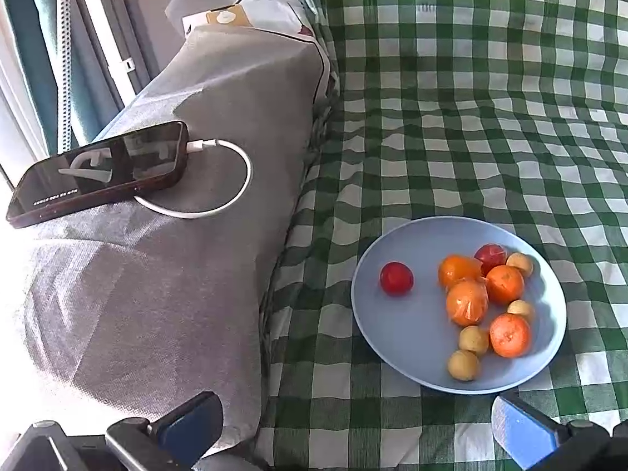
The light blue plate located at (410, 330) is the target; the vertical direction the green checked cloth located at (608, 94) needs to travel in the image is down.
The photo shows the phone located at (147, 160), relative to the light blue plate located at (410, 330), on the left.
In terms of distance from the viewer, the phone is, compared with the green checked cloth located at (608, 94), closer.
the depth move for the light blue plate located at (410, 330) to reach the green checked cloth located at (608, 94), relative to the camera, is farther
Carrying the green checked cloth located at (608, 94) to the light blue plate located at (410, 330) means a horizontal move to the left in the frame.
